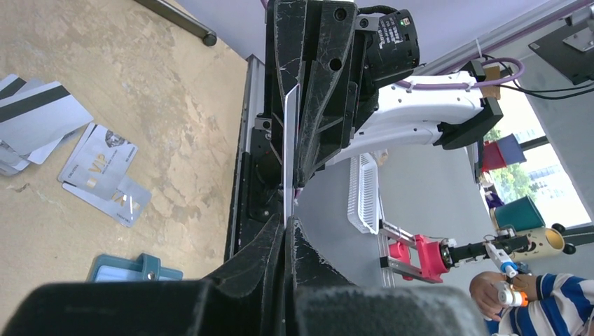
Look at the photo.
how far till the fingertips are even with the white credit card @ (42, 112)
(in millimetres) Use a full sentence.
The approach-axis offset between the TCP and the white credit card @ (42, 112) is 176 millimetres.
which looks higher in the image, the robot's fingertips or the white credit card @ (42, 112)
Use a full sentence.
In the image, the white credit card @ (42, 112) appears higher than the robot's fingertips.
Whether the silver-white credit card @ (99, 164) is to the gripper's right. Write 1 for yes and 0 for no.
0
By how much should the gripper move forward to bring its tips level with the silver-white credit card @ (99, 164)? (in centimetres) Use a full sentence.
The axial distance from the jaws to the silver-white credit card @ (99, 164) is 16.6 centimetres.
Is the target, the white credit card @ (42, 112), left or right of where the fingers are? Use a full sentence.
Relative to the end effector, the white credit card @ (42, 112) falls on the left.
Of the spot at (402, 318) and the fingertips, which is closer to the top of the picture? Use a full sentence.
The fingertips are nearer the top of the picture than the spot at (402, 318).
